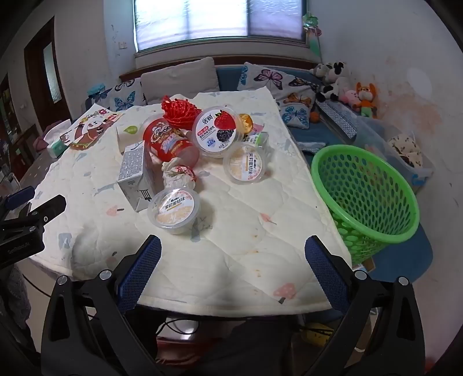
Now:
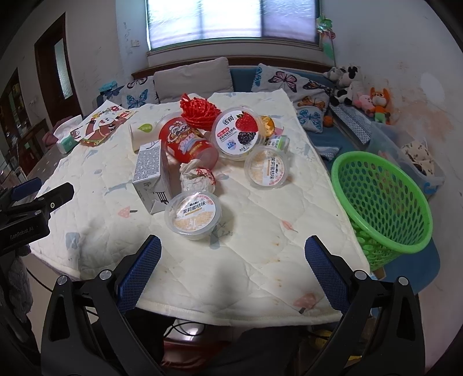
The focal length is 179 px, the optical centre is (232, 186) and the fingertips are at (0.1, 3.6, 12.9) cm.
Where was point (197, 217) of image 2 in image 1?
[177, 211]
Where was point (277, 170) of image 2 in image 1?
[256, 165]
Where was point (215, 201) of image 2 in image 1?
[194, 196]
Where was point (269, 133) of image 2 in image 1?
[248, 130]
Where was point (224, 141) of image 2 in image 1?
[204, 139]
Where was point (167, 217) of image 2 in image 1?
[150, 213]
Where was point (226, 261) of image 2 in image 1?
[206, 254]
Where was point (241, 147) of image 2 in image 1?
[220, 144]
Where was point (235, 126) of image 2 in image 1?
[214, 125]
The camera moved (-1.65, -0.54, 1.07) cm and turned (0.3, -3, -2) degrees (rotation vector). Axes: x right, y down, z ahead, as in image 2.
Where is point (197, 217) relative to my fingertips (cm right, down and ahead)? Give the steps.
In image 1: (177, 211)
Lens distortion: too large to triangulate
Estimated depth ≈ 20.0 cm
Right of the camera = (x − centre x) × depth ÷ focal length = (197 − 232) × 20.0 ÷ 179 = -3.9 cm
Down from the camera = (y − centre y) × depth ÷ focal length = (217 − 186) × 20.0 ÷ 179 = 3.5 cm
Offset = (right, down, depth) − fingertips = (-3.9, 3.5, 20.0) − (0.1, 3.6, 12.9) = (-4.0, -0.1, 7.1) cm
Between the fingers? no
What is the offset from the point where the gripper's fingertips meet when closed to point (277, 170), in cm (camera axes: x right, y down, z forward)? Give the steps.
In image 1: (256, 165)
Lens distortion: too large to triangulate
Estimated depth ≈ 26.9 cm
Right of the camera = (x − centre x) × depth ÷ focal length = (277 − 232) × 26.9 ÷ 179 = 6.8 cm
Down from the camera = (y − centre y) × depth ÷ focal length = (170 − 186) × 26.9 ÷ 179 = -2.4 cm
Offset = (right, down, depth) − fingertips = (6.8, -2.4, 26.9) − (0.1, 3.6, 12.9) = (6.7, -6.0, 14.0) cm
Between the fingers? no
